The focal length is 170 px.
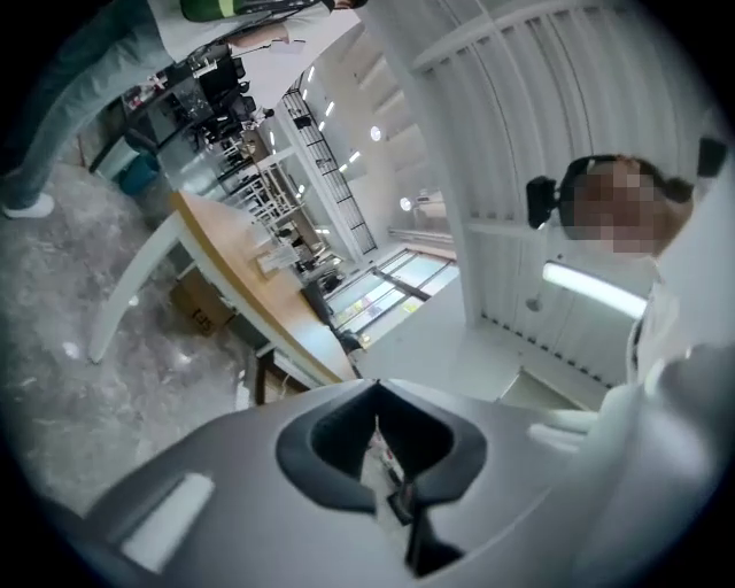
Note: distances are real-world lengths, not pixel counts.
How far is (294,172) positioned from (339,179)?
161.1 centimetres

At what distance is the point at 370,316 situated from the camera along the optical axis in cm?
489.3

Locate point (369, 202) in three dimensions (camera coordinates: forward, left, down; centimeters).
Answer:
(604.9, 9.0, -342.6)

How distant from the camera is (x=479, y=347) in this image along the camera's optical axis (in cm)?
258.9

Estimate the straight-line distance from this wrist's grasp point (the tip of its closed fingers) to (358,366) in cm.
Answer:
352.7

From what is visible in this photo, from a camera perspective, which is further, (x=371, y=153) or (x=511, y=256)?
(x=371, y=153)

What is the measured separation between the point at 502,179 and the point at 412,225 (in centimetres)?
558.9

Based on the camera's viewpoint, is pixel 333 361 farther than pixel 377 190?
No

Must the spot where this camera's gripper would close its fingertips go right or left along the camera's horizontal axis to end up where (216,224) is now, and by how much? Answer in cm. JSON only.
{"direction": "left", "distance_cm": 43.5}

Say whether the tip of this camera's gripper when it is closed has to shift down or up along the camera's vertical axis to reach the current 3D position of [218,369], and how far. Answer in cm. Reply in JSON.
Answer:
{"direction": "down", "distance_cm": 42.6}

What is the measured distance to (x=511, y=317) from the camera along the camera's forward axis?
228.5cm

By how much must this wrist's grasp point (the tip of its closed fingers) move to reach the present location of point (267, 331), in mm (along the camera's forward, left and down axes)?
(331, 304, 53)

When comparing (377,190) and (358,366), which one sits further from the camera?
(377,190)

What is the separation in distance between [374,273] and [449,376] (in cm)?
439.2

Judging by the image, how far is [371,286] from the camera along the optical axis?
592.8 centimetres

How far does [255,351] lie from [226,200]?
2915 mm

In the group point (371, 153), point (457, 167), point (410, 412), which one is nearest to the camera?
point (410, 412)

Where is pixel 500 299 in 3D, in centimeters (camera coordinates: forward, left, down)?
(231.1, -197.4, 8.1)

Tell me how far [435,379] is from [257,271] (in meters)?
2.86

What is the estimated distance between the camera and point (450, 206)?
1.81 metres

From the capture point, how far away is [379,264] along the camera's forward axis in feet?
20.42

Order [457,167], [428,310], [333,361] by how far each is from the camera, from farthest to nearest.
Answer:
[428,310], [457,167], [333,361]

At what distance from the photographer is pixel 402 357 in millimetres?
3118

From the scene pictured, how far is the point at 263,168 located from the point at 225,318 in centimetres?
597.5

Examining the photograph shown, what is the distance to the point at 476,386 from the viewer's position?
7.121 ft

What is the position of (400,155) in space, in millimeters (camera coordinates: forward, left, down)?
(4843, -952, -4625)

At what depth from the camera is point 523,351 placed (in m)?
2.15
